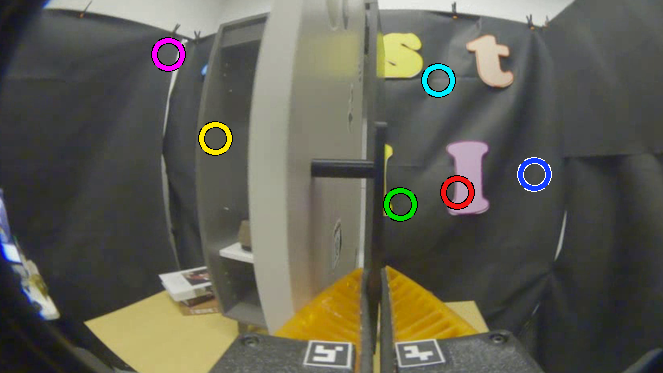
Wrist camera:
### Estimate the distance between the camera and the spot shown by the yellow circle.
0.557 m

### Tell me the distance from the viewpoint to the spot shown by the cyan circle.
0.867 m

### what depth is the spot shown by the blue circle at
0.784 m

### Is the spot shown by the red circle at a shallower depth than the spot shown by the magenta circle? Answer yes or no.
Yes

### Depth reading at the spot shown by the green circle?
0.924 m

